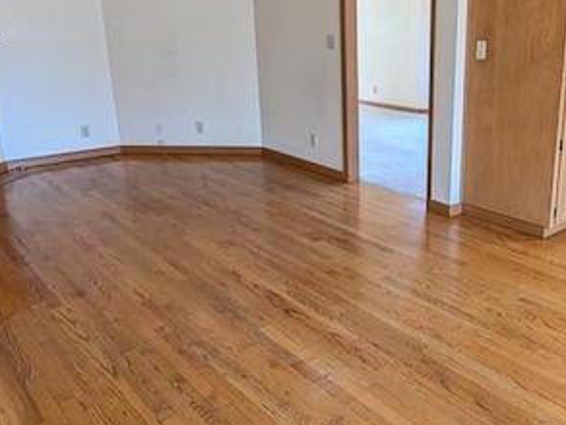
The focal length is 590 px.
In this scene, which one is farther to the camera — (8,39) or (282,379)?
(8,39)

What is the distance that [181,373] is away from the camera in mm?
2448

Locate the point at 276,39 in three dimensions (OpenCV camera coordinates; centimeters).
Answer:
(-3, -155, 537)

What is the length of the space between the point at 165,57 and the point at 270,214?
2.41m

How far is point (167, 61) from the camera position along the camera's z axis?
5.86 meters

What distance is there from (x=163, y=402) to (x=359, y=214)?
85.1 inches

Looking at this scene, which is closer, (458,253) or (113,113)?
(458,253)

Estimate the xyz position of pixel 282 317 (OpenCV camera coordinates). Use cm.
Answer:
(1, 48, 279)

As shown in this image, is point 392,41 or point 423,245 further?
point 392,41

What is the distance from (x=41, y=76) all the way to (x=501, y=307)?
4.64 metres

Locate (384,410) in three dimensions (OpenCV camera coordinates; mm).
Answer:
(367, 702, 2083)

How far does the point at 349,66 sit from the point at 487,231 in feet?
5.88

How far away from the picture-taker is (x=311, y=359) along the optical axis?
2.43m

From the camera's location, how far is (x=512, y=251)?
329cm

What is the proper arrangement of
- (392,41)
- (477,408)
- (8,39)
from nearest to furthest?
(477,408), (8,39), (392,41)

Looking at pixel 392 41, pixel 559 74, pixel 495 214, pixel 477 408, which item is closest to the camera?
pixel 477 408

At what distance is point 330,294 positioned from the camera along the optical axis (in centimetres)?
297

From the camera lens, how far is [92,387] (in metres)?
2.42

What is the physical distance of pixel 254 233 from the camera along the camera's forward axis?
3.86 metres

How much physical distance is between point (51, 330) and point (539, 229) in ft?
8.75

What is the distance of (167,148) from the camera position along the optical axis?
615 centimetres

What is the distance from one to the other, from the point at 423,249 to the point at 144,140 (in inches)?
142

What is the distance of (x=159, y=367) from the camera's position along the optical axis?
2.50 meters
